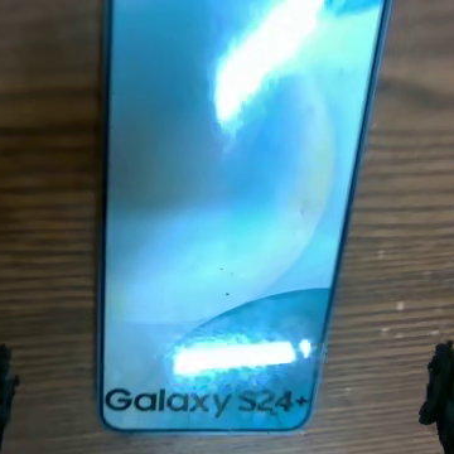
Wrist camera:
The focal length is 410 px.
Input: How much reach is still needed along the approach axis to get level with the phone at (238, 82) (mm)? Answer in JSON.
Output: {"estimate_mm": 50}
